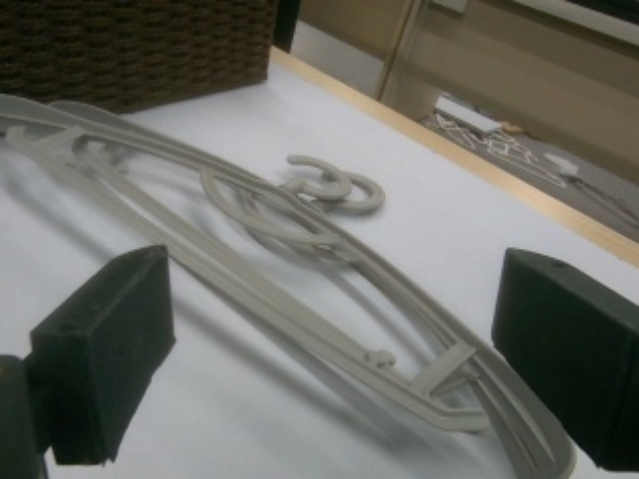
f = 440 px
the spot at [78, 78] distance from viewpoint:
34.8 centimeters.
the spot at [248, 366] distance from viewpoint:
23.1 centimeters.
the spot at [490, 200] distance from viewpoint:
43.0 centimeters.
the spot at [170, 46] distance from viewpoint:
39.7 centimeters.
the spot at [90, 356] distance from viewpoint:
6.1 centimeters.
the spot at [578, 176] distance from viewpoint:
222.5 centimeters.
